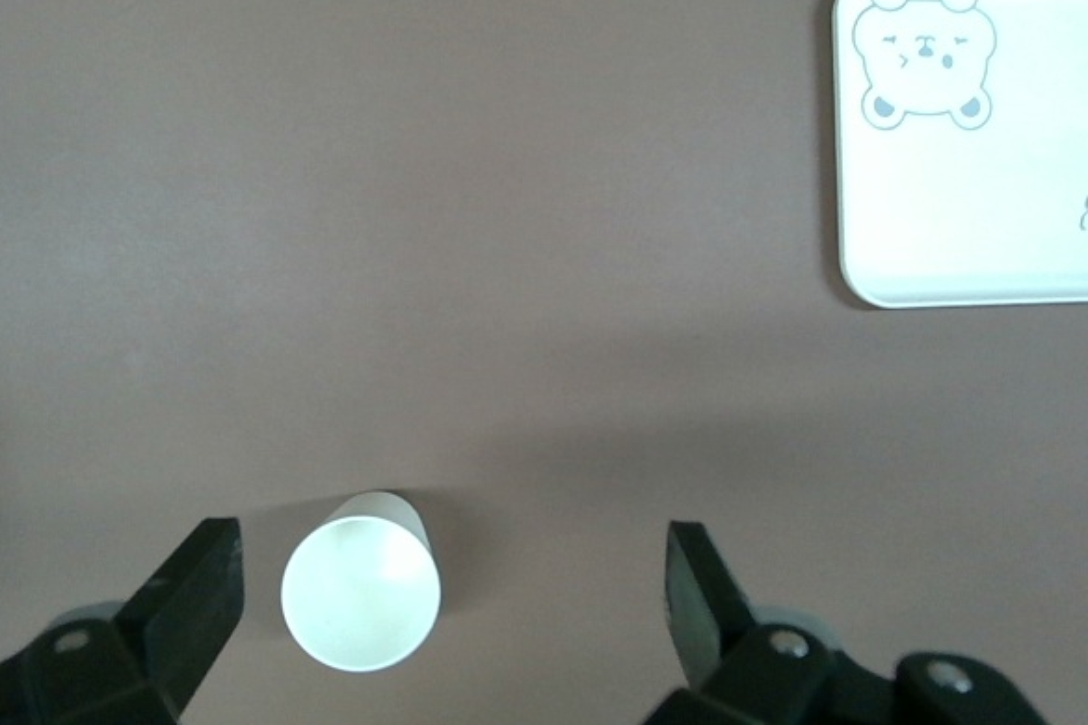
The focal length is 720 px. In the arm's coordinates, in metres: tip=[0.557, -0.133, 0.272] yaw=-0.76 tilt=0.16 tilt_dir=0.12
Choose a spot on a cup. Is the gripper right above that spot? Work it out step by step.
Cup: pixel (333, 621)
Spot straight below the gripper: (435, 407)
Gap right in the picture ≈ -0.051 m
Gap up in the picture ≈ -0.086 m
Picture right, in the arm's axes = (cos(yaw), sin(yaw)) = (cos(-0.76), sin(-0.76)) = (0.725, -0.689)
Picture up, in the arm's axes = (-sin(yaw), cos(yaw)) = (0.689, 0.725)
Move = gap right × picture right + gap up × picture up = -0.051 × (0.725, -0.689) + (-0.086) × (0.689, 0.725) = (-0.096, -0.027) m
Target = tip + move = (0.557, -0.133) + (-0.096, -0.027) = (0.461, -0.160) m
Length of the move = √((-0.096)² + (-0.027)²) = 0.100 m
Lined up (within 0.02 m)? 0.100 ≥ 0.02, so no
